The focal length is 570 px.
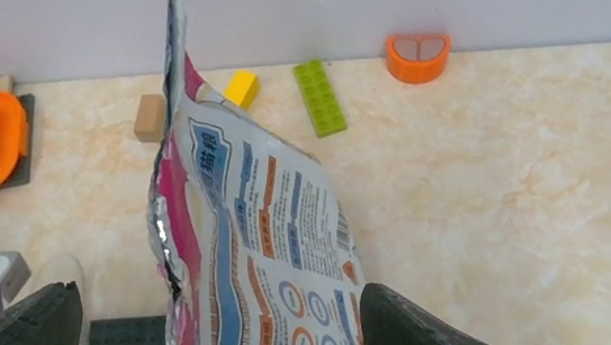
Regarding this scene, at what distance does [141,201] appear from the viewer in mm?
606

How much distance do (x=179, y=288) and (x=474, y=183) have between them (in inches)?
16.19

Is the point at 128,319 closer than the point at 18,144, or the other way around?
the point at 128,319

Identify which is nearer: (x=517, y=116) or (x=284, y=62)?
(x=517, y=116)

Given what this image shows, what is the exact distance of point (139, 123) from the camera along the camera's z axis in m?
0.627

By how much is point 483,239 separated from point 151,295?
326mm

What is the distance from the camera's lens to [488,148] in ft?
1.948

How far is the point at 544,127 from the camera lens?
0.599m

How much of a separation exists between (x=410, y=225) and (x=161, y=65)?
0.347m

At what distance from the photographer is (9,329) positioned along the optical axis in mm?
97

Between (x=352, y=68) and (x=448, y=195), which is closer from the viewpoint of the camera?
(x=448, y=195)

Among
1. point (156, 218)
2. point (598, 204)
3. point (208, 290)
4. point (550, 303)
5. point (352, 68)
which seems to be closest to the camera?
point (156, 218)

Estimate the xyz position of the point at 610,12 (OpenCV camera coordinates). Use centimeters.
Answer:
(29.5, -15.5, 60.8)

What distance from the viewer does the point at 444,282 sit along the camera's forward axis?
533 millimetres

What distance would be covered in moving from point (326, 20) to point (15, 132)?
381mm

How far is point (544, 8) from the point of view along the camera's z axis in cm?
60.3

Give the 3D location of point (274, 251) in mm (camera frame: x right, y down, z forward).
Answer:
(-20, 50, 353)

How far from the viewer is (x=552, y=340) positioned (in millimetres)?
501

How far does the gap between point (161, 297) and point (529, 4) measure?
1.525ft

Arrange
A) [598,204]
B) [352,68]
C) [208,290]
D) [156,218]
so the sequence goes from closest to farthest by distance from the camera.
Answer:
1. [156,218]
2. [208,290]
3. [598,204]
4. [352,68]

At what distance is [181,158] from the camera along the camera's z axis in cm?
27.6

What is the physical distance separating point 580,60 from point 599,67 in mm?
19

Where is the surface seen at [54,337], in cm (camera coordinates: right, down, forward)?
(-5.5, 3.6, 11.6)
